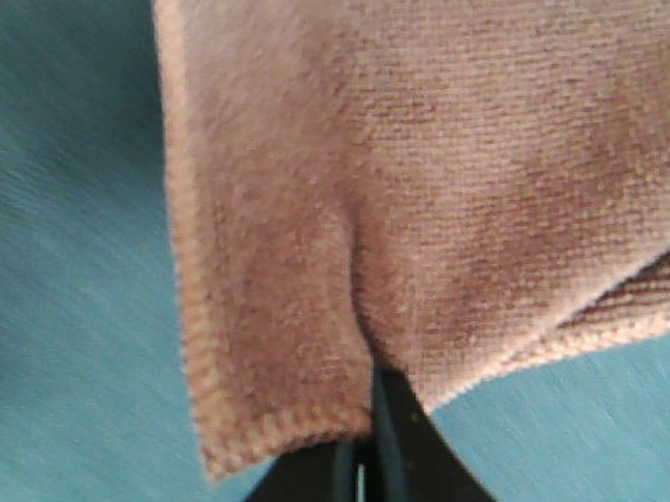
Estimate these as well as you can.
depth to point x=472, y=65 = 14cm
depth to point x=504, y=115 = 14cm
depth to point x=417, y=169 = 14cm
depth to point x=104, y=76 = 15cm
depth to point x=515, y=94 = 14cm
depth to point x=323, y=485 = 8cm
